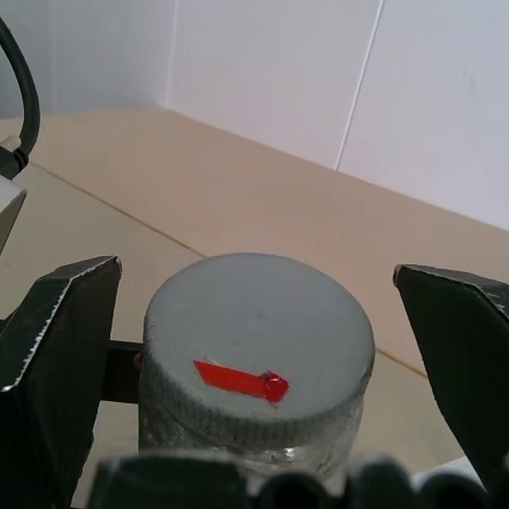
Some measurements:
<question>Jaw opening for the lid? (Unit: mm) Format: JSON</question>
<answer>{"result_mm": 41}</answer>
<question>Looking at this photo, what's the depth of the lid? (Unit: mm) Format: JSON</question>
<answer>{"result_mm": 83}</answer>
